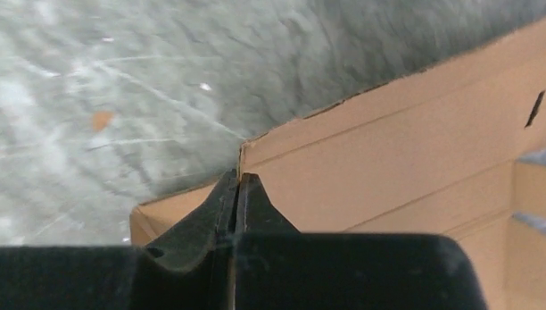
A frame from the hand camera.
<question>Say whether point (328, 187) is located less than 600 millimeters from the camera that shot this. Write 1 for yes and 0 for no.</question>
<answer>1</answer>
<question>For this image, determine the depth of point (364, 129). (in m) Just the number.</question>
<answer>0.218</answer>
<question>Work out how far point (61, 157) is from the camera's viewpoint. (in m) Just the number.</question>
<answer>0.181</answer>
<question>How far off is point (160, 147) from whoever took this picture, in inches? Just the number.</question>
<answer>7.6</answer>
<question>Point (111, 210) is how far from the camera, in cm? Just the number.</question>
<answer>20.1</answer>
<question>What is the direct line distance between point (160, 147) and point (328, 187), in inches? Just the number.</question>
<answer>3.9</answer>
